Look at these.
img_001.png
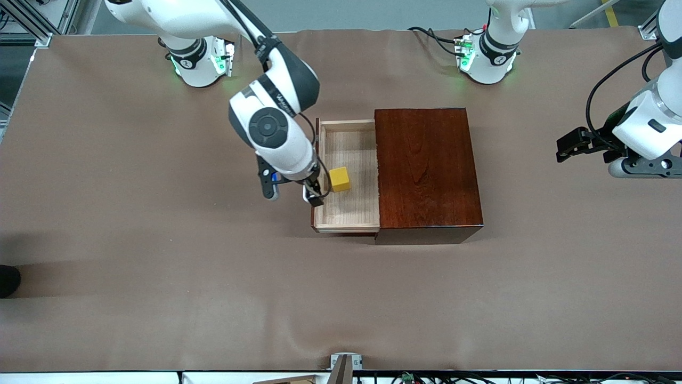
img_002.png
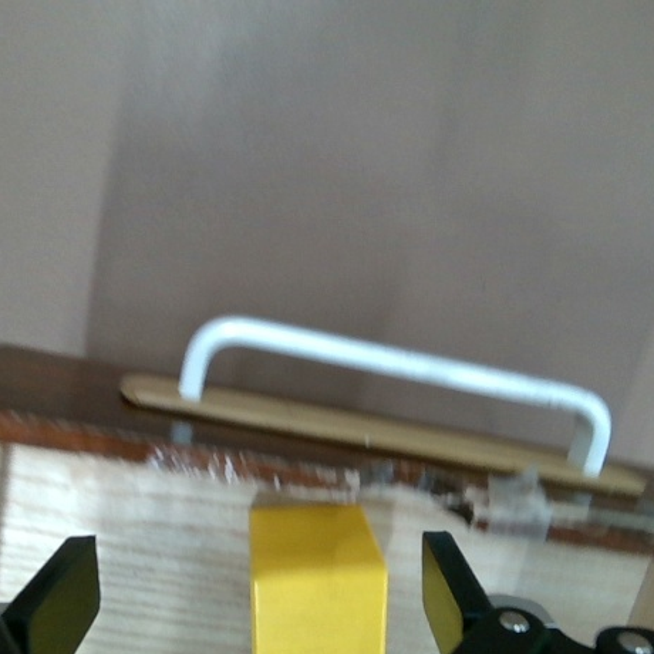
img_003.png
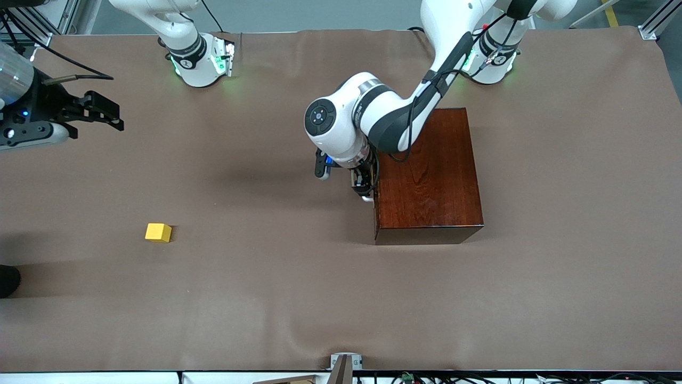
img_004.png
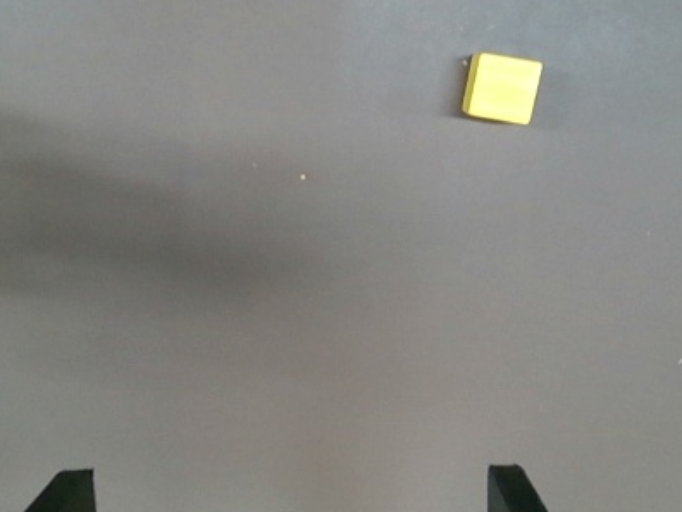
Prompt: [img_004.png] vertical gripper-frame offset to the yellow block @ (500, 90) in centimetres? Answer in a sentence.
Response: The yellow block @ (500, 90) is 13.3 cm up.

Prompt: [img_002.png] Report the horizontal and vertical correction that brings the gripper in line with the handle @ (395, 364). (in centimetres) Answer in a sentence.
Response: That's 4.8 cm to the right and 4.7 cm up.

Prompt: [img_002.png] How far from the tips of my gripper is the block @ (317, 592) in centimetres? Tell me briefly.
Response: My estimate: 4.8 cm.

